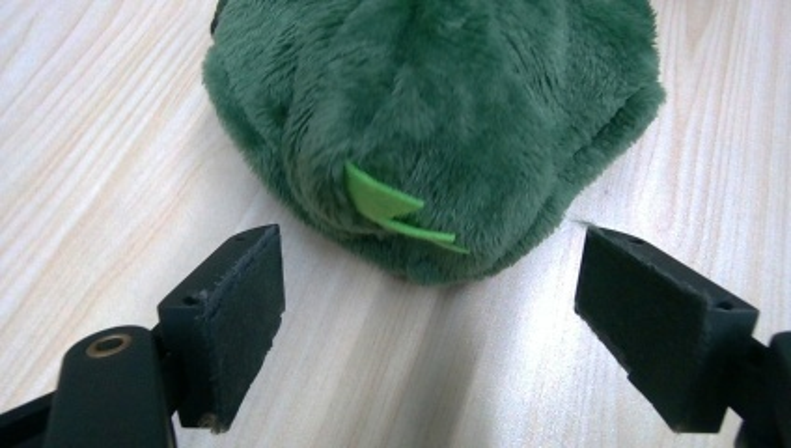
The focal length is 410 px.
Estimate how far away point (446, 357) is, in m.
0.144
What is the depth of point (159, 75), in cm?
18.6
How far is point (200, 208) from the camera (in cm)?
16.3
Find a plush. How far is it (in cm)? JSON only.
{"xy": [426, 116], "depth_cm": 10.3}
